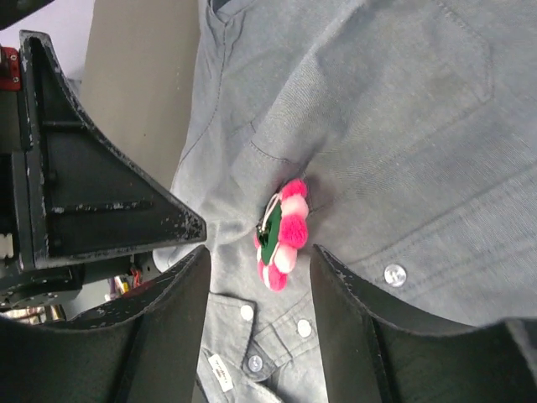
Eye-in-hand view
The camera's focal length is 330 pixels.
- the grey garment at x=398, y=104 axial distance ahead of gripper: 2.6 inches.
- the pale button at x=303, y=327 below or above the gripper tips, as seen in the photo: Below.
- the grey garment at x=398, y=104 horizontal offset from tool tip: 2.8 inches to the right.
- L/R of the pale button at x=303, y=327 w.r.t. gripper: Right.
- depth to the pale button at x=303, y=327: 8.9 inches.
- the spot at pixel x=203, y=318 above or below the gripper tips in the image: Below.
